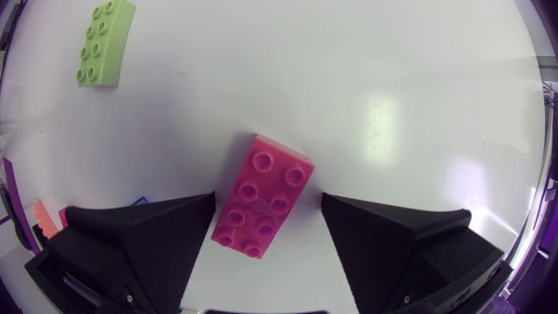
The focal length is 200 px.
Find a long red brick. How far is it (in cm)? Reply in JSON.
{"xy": [261, 196], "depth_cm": 10.1}
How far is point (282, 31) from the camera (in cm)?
9.7
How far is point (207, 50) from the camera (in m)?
0.099
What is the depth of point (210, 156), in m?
0.110
